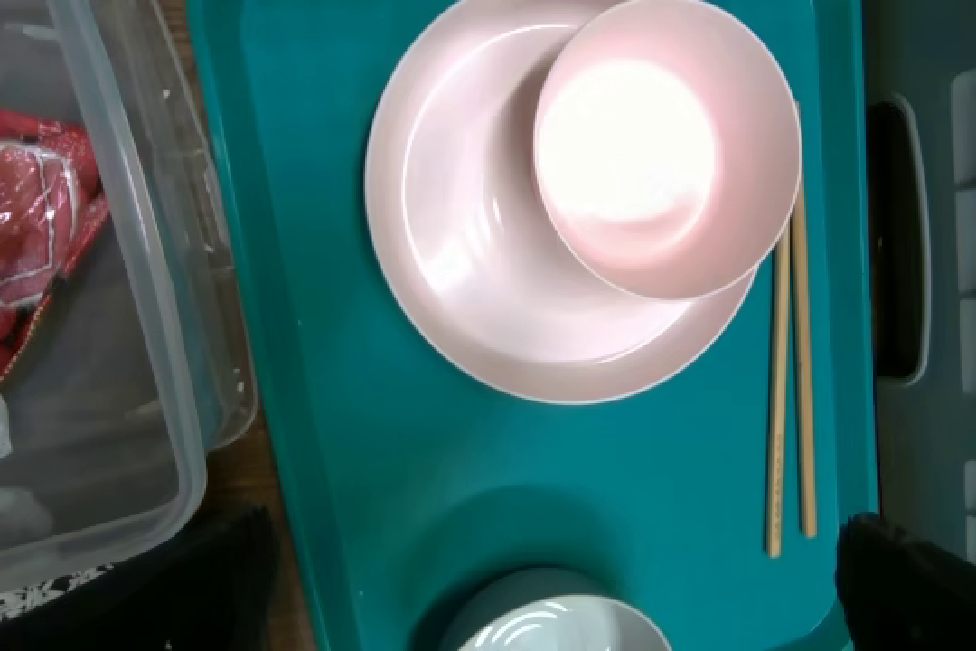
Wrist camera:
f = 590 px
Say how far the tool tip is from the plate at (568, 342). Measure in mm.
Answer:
I'd put it at 185 mm.
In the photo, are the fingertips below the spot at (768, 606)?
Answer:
No.
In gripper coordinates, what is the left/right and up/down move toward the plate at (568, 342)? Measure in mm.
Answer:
Move 4 mm right and 57 mm down.
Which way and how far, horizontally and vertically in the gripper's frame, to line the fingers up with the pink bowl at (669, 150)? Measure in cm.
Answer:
Shift 5.3 cm right and 2.5 cm up.
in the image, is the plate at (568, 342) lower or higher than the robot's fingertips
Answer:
In the image, the plate at (568, 342) appears higher than the robot's fingertips.
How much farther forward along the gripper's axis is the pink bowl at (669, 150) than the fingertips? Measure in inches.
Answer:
That'd be 8.6 in.
